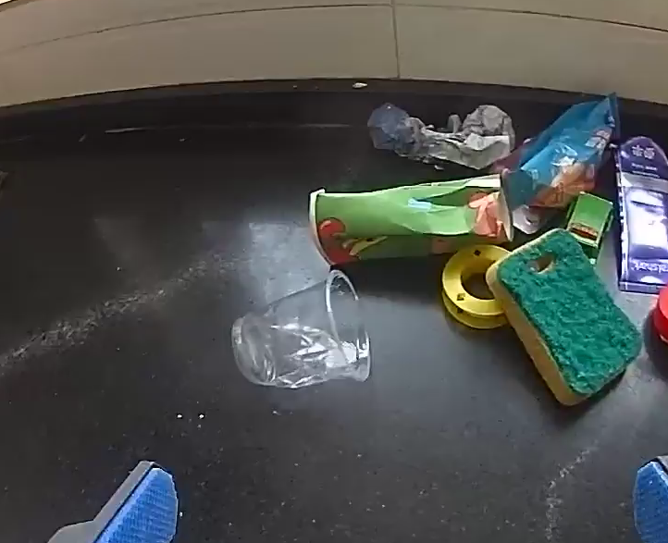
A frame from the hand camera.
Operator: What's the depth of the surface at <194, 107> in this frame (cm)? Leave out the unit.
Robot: 52.2
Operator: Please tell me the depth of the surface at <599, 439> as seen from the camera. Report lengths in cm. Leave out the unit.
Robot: 31.0
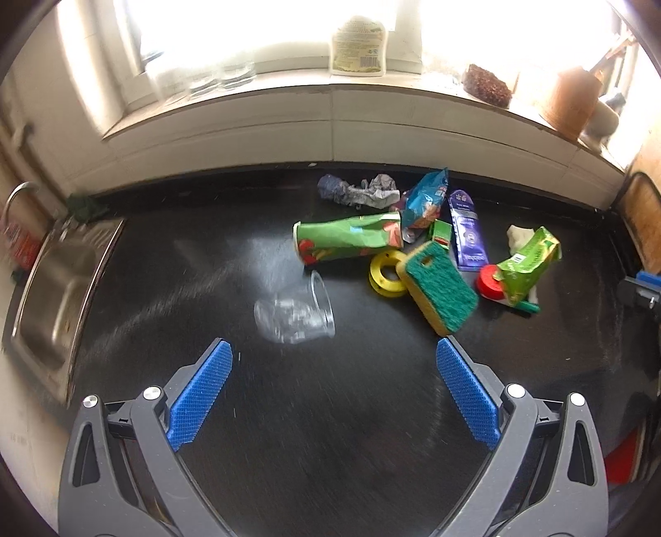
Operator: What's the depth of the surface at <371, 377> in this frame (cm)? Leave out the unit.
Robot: 25.4
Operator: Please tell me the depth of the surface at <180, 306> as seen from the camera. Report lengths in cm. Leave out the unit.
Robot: 30.0
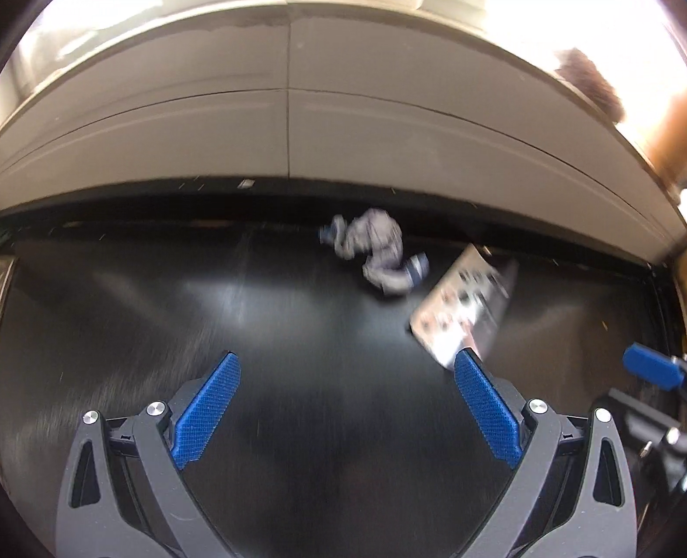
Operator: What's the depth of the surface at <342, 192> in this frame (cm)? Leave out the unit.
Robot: 20.0
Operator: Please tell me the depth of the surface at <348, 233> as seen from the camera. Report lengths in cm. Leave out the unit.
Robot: 20.6
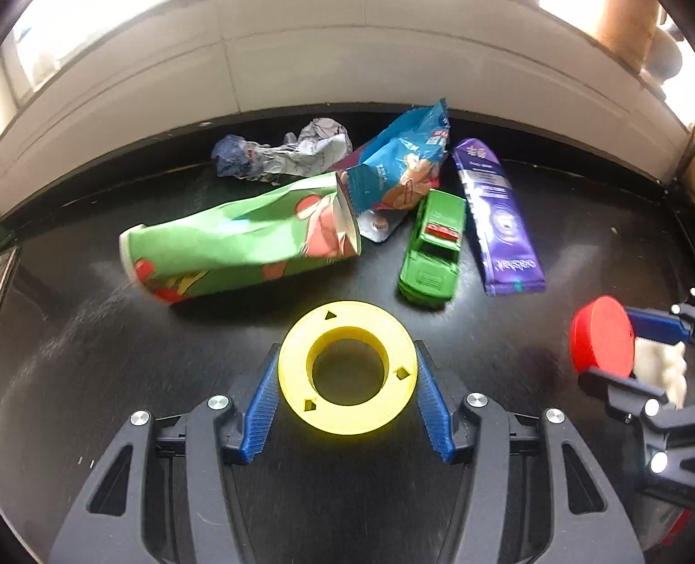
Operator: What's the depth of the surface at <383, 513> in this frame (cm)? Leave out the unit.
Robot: 10.3
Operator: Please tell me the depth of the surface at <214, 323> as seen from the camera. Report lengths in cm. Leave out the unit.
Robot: 15.3
